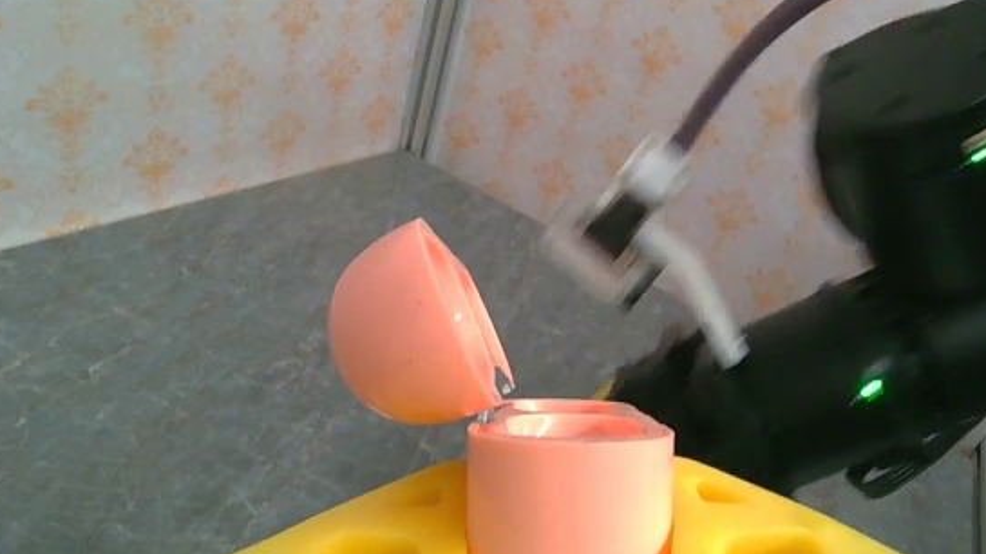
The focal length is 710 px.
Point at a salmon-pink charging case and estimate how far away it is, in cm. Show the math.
Location: (415, 344)
Endpoints: (366, 248), (453, 421)
Apparent span = √((453 - 366)² + (421 - 248)²) = 194 px
True span ≈ 1.9 cm
Depth = focal length · true span / apparent span = 710 · 1.9 / 194 = 7.0 cm
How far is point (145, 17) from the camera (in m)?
0.57
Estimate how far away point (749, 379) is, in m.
0.23
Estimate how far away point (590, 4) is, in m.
0.78
